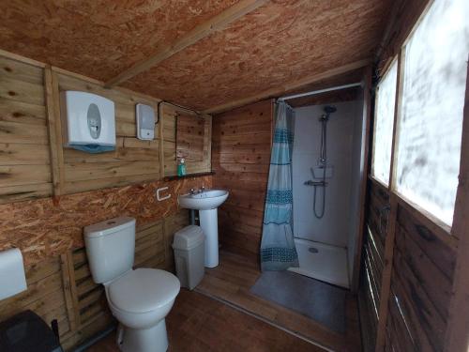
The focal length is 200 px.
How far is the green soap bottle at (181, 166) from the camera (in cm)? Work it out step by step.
Edges: (181, 157), (181, 176)
Physical size ≈ 21.9 cm
Size in the image = 176 − 157 = 19 px
Depth = focal length × physical size / size in the image = 200 × 21.9 / 19 = 230.5 cm
